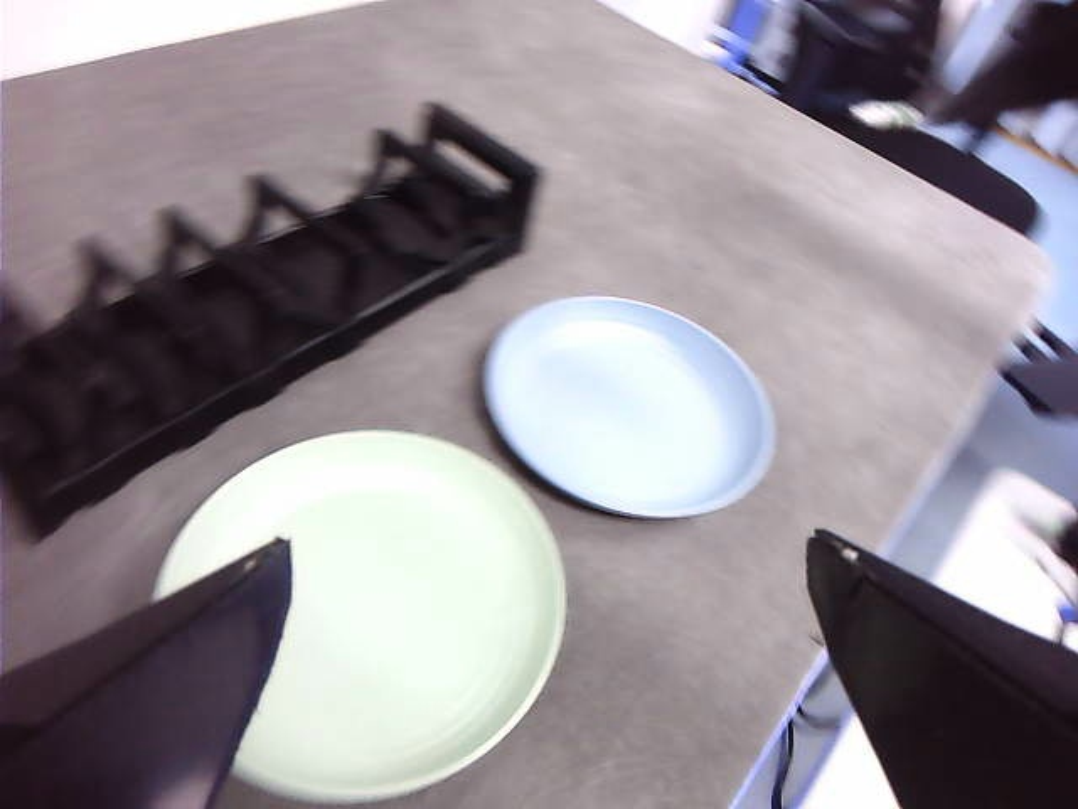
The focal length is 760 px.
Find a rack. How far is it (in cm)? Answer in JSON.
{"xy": [255, 287], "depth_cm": 44.8}
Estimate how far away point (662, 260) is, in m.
0.678
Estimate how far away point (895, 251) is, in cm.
76.8
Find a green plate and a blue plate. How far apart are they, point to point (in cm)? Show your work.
Green plate: at (391, 609), depth: about 40.9 cm
Blue plate: at (627, 403), depth: about 55.0 cm
Difference across the image: about 17.8 cm
Depth difference = 55.0 - 40.9 = 14.1 cm
Distance = sqrt(difference across the image^2 + depth difference^2) = sqrt(17.8^2 + 14.1^2) = 22.7 cm
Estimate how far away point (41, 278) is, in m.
0.514
